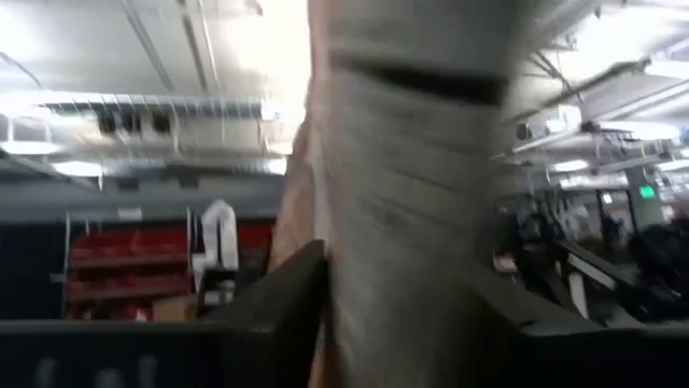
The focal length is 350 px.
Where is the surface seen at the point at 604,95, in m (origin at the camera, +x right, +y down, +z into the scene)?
(3.105, -1.227, 4.155)

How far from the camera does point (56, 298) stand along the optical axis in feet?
10.815

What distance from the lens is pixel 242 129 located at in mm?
4466

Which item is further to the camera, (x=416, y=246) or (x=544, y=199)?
(x=544, y=199)

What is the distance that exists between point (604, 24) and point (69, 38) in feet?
16.074

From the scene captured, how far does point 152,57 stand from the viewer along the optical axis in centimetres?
335.5

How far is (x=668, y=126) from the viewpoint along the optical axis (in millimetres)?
4539

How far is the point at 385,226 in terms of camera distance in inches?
3.18

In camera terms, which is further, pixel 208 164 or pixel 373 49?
pixel 208 164

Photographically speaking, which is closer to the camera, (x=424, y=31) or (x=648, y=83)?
(x=424, y=31)

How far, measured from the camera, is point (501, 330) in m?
0.063

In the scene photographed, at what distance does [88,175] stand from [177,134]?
52.40 inches

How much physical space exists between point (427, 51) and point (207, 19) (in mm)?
3525

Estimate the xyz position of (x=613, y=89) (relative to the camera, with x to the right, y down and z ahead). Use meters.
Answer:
(3.153, -1.269, 4.081)

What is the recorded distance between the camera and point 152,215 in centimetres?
446.4

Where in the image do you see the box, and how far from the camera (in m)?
(421,216), 0.079 m

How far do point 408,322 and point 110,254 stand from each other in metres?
4.083

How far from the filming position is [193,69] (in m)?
3.567
